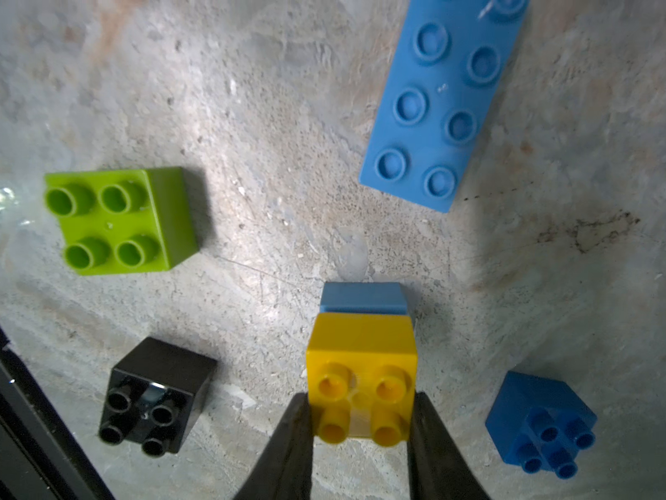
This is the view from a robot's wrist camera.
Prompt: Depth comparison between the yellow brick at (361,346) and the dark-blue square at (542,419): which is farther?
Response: The dark-blue square

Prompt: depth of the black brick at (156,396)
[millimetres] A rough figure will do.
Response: 116 mm

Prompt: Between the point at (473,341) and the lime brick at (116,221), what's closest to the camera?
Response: The lime brick at (116,221)

